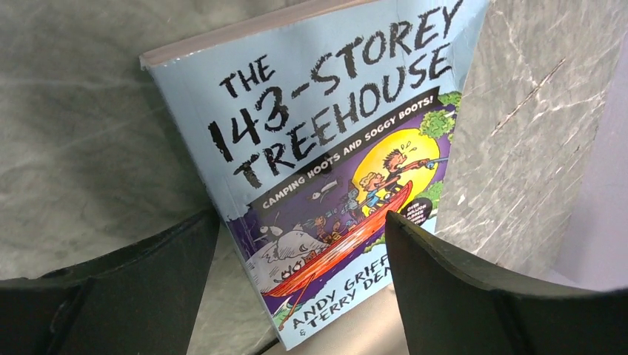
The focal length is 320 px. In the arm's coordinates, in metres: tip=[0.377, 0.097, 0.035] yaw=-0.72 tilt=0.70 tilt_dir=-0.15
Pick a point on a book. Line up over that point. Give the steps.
Book: at (310, 92)
Going straight down, the gripper lands at: (296, 213)
Gap right in the image ≈ 0.007 m
Gap up in the image ≈ 0.056 m
Image right, in the arm's axes = (cos(yaw), sin(yaw)) = (cos(-0.72), sin(-0.72)) = (0.752, -0.659)
Image up, in the arm's axes = (-sin(yaw), cos(yaw)) = (0.659, 0.752)
Move = gap right × image right + gap up × image up = 0.007 × (0.752, -0.659) + 0.056 × (0.659, 0.752) = (0.042, 0.037) m
New position = tip + move = (0.377, 0.097) + (0.042, 0.037) = (0.419, 0.134) m
Distance to move = √(0.042² + 0.037²) = 0.056 m
Lined up before the move (within 0.02 m)? 0.056 ≥ 0.02, so no
